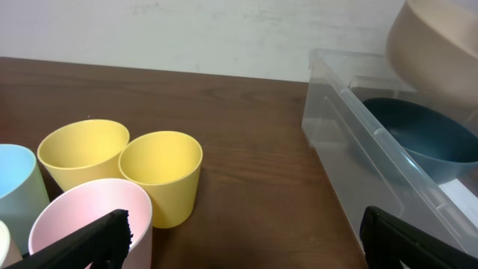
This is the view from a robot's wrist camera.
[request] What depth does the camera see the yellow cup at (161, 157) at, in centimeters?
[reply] 27.4 cm
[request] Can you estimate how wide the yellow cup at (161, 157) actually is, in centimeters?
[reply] 6.3 cm
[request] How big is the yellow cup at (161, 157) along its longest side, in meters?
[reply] 0.095 m
